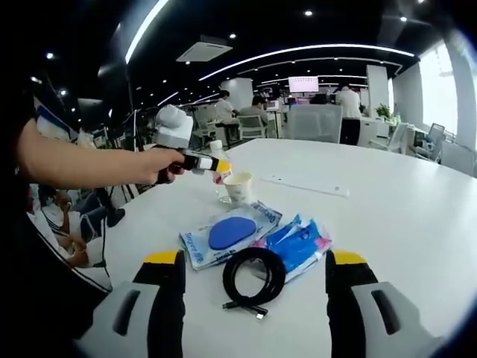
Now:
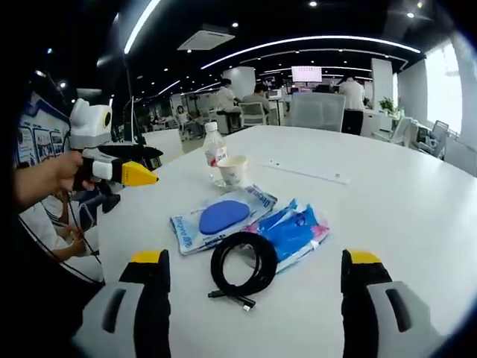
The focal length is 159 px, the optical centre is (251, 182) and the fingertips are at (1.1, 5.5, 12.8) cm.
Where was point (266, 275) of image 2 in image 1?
[276, 286]
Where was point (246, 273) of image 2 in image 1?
[257, 285]
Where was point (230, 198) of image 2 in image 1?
[237, 215]
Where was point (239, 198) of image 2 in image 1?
[245, 214]
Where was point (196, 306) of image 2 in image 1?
[210, 317]
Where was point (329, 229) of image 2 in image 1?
[331, 241]
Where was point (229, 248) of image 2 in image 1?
[239, 263]
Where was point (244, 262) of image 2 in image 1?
[255, 275]
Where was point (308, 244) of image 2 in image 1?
[312, 255]
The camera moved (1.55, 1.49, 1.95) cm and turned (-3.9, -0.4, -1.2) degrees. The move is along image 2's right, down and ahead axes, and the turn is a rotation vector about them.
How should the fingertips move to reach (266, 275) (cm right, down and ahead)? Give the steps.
In image 1: (276, 286)
Lens distortion: too large to triangulate
Depth by eye ≈ 20.1 cm
Right of the camera ≈ 2.1 cm
Down from the camera ≈ 13.5 cm
Offset = (right, down, depth) - fingertips = (2.1, 13.5, 20.1) - (1.1, 5.5, 12.8) = (1.0, 8.0, 7.3) cm
Between the fingers? no
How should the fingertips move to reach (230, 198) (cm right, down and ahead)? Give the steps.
In image 1: (237, 215)
Lens distortion: small
Corrected for the turn = (237, 215) rotated by (3.9, 0.4, 1.2) degrees = (238, 204)
Parallax in x = 238 - 230 = 8 px, too small to triangulate
Depth by eye ≈ 38.1 cm
Right of the camera ≈ -5.2 cm
Down from the camera ≈ 4.0 cm
Offset = (right, down, depth) - fingertips = (-5.2, 4.0, 38.1) - (1.1, 5.5, 12.8) = (-6.3, -1.5, 25.3) cm
Between the fingers? no
